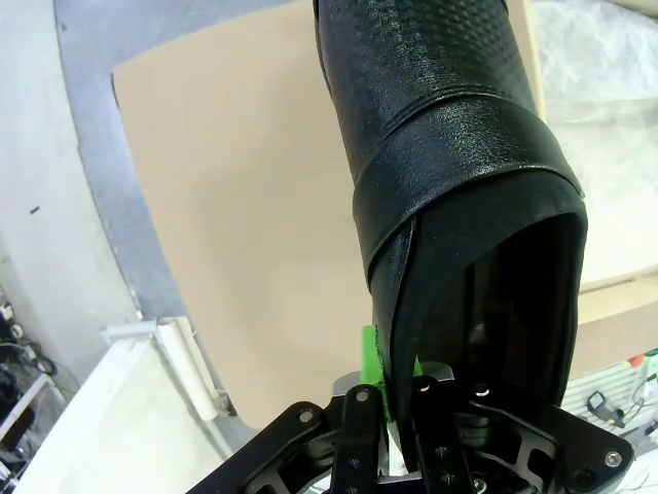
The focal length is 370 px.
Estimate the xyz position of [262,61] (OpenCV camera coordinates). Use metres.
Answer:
(-0.075, -0.204, 0.356)

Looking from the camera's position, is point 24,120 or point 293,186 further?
point 24,120

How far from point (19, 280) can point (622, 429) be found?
2.847m

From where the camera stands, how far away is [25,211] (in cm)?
143.6

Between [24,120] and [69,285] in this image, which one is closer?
[24,120]

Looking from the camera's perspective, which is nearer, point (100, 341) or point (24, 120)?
point (24, 120)

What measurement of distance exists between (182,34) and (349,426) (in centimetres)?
142.7

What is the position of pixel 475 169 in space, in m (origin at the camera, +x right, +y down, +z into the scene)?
(0.033, -0.020, 0.082)

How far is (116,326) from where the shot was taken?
1694 millimetres

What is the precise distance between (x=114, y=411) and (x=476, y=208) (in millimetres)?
1610

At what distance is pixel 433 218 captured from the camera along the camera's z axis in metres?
0.085

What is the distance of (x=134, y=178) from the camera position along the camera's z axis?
4.459 feet

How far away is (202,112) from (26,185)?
1.710 metres

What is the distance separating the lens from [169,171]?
41.0 cm

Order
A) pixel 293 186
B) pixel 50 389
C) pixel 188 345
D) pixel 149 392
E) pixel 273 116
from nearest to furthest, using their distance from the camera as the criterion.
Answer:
pixel 273 116
pixel 293 186
pixel 149 392
pixel 188 345
pixel 50 389

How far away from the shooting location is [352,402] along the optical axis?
4.19 inches

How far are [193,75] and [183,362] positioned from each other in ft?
5.307

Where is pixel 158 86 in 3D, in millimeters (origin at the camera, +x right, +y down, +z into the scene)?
(-200, -191, 367)

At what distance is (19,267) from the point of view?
5.169 feet

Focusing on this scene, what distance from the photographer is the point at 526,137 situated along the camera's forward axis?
0.280 ft

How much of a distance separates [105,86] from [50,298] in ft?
4.006

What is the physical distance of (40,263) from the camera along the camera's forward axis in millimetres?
1566

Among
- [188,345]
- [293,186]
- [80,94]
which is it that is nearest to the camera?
[293,186]
